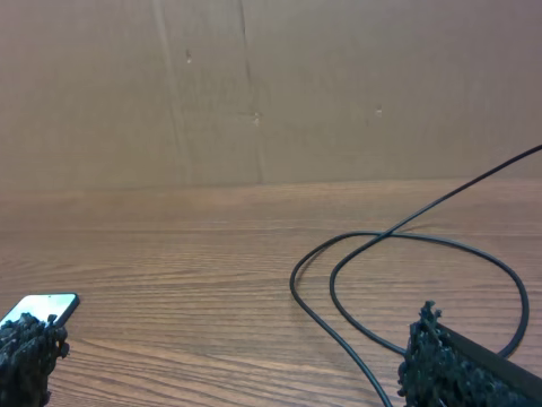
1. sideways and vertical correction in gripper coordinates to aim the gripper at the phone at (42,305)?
22.2 centimetres left; 21.1 centimetres down
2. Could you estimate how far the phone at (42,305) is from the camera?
about 41.8 centimetres
